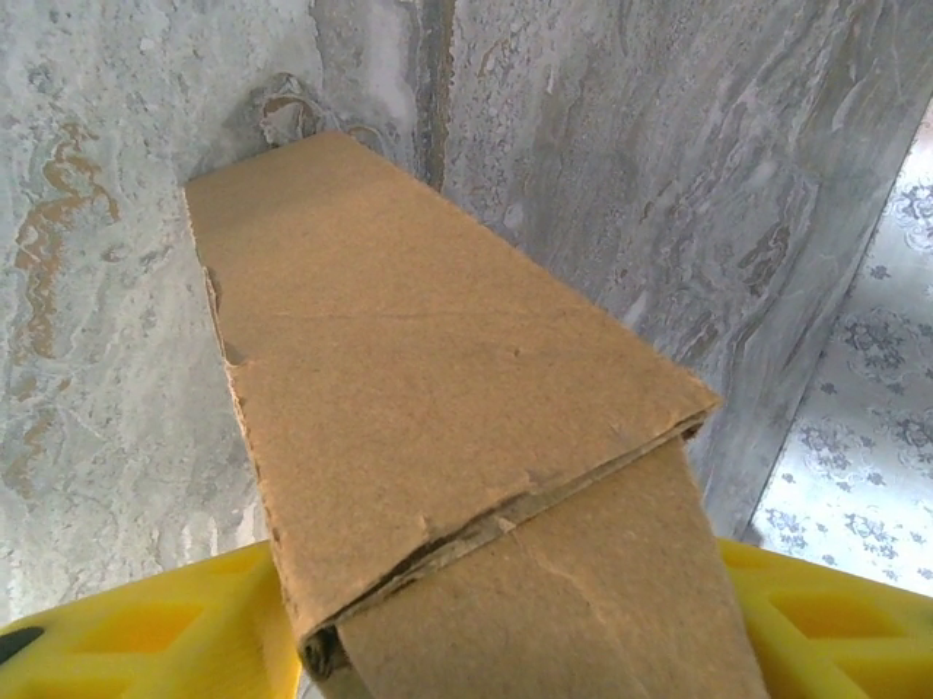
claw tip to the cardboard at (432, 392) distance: 33 millimetres
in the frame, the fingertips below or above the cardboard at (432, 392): below
